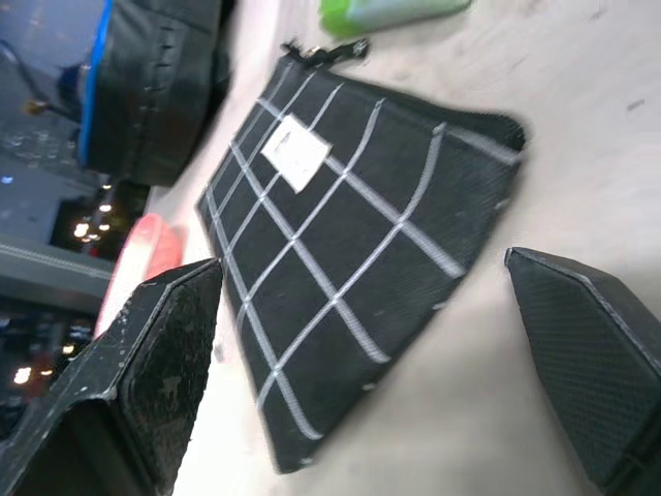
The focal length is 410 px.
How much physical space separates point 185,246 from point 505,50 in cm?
31.2

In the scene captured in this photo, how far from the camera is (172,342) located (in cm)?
7.0

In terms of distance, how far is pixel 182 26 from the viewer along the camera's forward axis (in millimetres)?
399

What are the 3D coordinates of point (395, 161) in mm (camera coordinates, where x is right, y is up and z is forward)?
(22, 29, 138)

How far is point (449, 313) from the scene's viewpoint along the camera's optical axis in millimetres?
112

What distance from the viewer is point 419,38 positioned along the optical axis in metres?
0.170

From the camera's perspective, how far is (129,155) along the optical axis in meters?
0.438

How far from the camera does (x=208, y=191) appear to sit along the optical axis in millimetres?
287

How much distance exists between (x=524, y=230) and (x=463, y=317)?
1.07 inches

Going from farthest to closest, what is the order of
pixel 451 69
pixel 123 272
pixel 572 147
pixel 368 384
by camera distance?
pixel 123 272 → pixel 451 69 → pixel 368 384 → pixel 572 147

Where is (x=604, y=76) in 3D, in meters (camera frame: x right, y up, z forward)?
(0.068, 0.042, 0.100)

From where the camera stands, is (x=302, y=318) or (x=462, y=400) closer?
(x=462, y=400)

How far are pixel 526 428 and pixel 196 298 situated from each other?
0.247 feet

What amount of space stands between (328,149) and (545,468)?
13.4 centimetres

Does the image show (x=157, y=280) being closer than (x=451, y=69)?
Yes

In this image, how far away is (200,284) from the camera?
8.7 cm

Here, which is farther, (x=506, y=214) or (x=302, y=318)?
(x=302, y=318)

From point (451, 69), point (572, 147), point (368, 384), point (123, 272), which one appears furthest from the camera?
point (123, 272)

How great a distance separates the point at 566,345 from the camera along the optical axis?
75 mm

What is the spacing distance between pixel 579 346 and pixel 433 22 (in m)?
0.146

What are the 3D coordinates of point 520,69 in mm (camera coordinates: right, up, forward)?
(57, 54, 121)

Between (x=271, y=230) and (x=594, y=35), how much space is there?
137 mm

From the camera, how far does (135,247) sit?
0.420m
